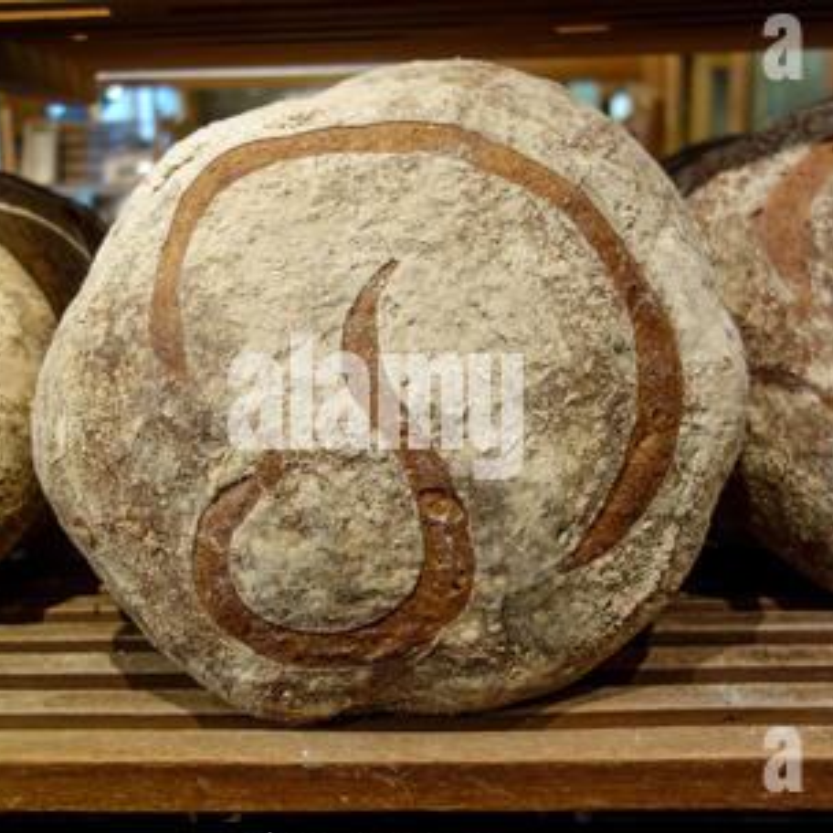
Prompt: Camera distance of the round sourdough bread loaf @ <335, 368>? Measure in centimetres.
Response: It's about 59.3 centimetres away.

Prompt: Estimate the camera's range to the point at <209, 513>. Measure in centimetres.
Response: I'd estimate 60.5 centimetres.

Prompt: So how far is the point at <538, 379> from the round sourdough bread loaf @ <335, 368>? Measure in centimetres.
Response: They're about 8.4 centimetres apart.

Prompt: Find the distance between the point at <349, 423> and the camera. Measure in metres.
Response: It's about 0.590 metres away.

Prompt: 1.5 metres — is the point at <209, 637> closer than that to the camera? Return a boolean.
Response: True

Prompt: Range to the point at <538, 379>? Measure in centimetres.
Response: Looks like 59.7 centimetres.

